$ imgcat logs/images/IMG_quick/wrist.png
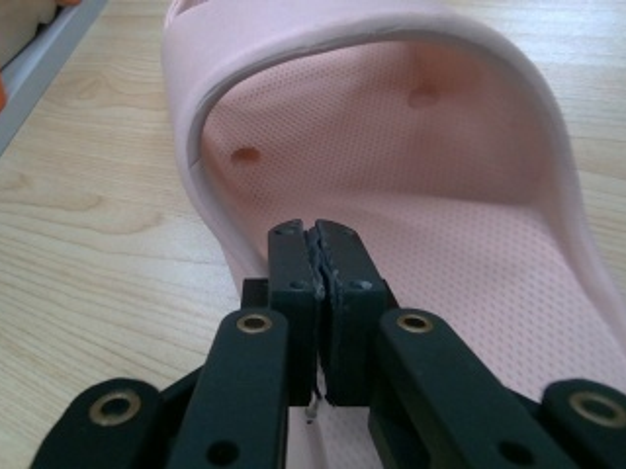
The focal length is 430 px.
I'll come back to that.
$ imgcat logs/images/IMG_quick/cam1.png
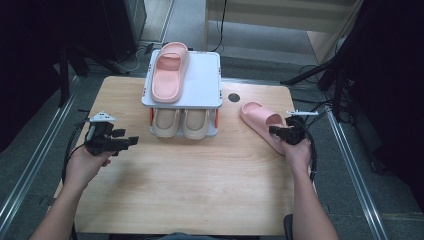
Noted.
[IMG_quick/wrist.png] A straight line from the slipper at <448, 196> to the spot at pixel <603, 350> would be 6.4 cm long.
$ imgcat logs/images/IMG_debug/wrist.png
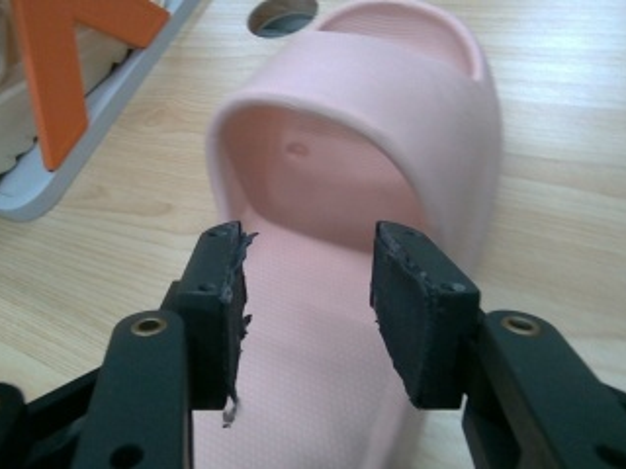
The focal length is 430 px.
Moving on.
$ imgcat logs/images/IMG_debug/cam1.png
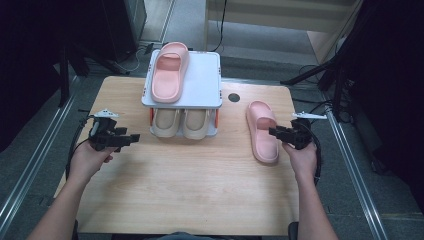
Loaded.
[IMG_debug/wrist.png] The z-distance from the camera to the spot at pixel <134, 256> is 21.0 cm.
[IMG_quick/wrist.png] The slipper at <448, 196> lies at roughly 14.8 cm from the camera.
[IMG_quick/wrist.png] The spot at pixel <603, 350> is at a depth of 10.2 cm.
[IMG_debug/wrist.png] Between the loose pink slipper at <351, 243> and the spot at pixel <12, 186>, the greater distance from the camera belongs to the spot at pixel <12, 186>.
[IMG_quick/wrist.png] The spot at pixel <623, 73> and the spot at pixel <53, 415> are 23.9 cm apart.
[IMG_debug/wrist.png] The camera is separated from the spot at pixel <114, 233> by 22.0 cm.
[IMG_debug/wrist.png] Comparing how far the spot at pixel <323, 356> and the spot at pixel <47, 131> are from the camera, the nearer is the spot at pixel <323, 356>.
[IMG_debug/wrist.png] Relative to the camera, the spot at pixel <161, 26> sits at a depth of 28.7 cm.
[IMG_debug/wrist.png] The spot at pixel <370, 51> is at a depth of 14.4 cm.
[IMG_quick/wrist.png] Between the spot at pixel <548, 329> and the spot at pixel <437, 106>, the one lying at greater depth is the spot at pixel <437, 106>.
